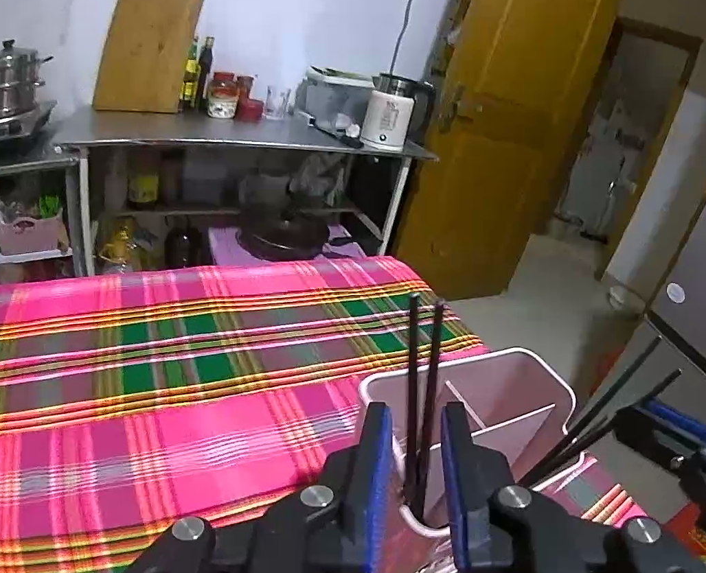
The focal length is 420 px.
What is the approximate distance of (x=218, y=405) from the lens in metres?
0.368

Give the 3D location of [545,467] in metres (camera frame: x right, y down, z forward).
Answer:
(0.104, 0.101, 0.201)

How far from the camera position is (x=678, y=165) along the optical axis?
6.900 ft

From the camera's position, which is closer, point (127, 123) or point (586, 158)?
point (127, 123)

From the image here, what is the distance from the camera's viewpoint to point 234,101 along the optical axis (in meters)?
1.281

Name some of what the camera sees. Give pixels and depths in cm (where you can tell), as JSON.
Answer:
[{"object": "steel counter", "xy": [248, 139], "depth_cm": 110.9}, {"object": "pale pink utensil holder", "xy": [546, 368], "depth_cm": 28.6}, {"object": "steamer pot", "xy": [3, 84]}, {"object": "kettle", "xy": [388, 118], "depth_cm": 123.1}, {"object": "yellow door", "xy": [522, 101], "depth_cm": 150.7}]

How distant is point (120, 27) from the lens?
3.472 ft

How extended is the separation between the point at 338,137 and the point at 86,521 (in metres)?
1.259

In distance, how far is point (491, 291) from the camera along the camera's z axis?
214.0 cm

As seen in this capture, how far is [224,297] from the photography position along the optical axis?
1.694 feet

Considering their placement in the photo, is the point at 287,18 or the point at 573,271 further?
the point at 573,271

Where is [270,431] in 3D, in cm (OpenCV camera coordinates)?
(-7.7, 12.7, 35.6)

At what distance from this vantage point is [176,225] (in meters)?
1.491

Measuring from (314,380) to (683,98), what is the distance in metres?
3.011

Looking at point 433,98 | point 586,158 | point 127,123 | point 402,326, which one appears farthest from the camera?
point 586,158

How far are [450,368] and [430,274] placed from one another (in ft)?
5.203

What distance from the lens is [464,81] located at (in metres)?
1.349

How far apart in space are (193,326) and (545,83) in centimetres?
168.1
